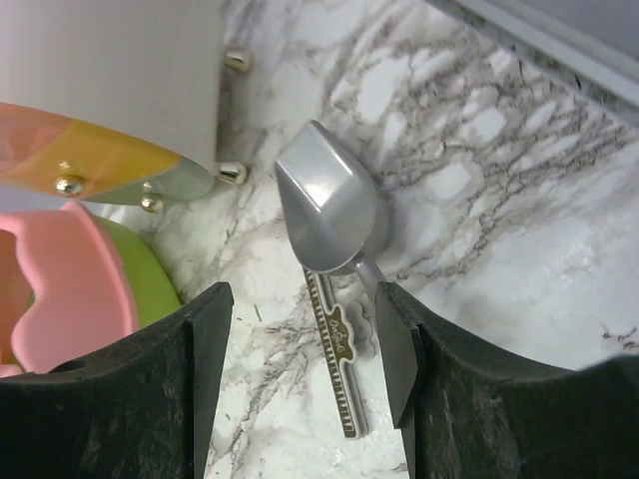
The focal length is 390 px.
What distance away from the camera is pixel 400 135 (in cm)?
30.2

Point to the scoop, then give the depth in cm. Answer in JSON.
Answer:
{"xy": [329, 210], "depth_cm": 29.5}

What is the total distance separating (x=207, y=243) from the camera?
437 mm

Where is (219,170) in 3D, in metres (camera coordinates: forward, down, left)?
(0.388, -0.070, 0.101)

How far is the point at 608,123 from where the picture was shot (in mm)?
221

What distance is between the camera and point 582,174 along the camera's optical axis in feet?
0.741

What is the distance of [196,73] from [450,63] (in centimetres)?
21.9

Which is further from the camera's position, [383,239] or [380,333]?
[383,239]

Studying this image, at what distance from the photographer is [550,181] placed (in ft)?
0.773

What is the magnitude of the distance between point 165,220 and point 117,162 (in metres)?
0.191

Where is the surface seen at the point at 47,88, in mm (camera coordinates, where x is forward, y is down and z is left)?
(244, -96, 172)

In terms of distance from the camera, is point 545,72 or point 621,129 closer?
point 621,129

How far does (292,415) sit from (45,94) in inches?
11.72

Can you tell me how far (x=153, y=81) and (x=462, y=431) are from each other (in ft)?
1.047

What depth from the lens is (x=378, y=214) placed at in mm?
276

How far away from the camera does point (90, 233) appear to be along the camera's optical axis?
1.396 ft

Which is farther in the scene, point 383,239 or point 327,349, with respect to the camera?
point 327,349

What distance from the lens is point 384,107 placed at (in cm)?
31.4
